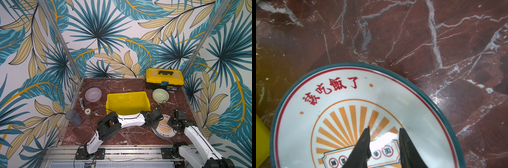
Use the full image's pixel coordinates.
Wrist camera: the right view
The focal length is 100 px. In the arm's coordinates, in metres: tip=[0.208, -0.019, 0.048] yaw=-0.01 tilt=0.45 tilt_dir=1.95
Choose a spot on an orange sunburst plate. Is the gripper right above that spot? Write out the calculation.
Orange sunburst plate: pixel (350, 96)
Where the gripper would land: (385, 124)
Gap right in the picture ~ -0.037 m
Gap up in the picture ~ 0.028 m
Picture right, in the arm's axes = (cos(yaw), sin(yaw)) = (cos(-0.01), sin(-0.01)) = (1.000, -0.010)
Picture up, in the arm's axes = (-sin(yaw), cos(yaw)) = (0.010, 1.000)
Move = gap right * picture right + gap up * picture up = -0.037 * (1.000, -0.010) + 0.028 * (0.010, 1.000) = (-0.037, 0.028) m
Target = tip + move = (0.208, -0.019) + (-0.037, 0.028) = (0.171, 0.009) m
Distance to move = sqrt((-0.037)**2 + 0.028**2) = 0.046 m
Lined up (within 0.02 m)? 0.046 >= 0.02, so no
